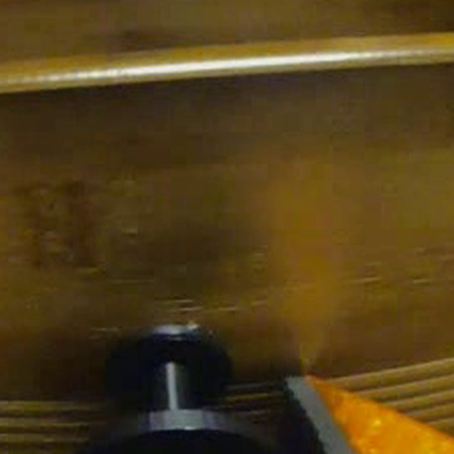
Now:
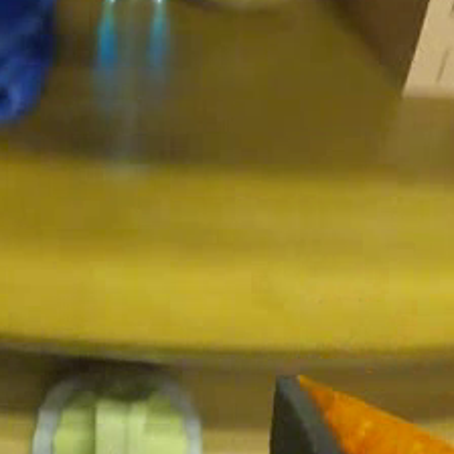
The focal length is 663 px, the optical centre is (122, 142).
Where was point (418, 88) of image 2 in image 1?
out of view
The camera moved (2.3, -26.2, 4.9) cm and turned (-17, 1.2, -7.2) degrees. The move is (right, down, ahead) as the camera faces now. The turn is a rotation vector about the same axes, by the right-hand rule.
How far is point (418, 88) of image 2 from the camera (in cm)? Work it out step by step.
In image 1: out of view, so can't triangulate
Estimated depth ~ 37.3 cm
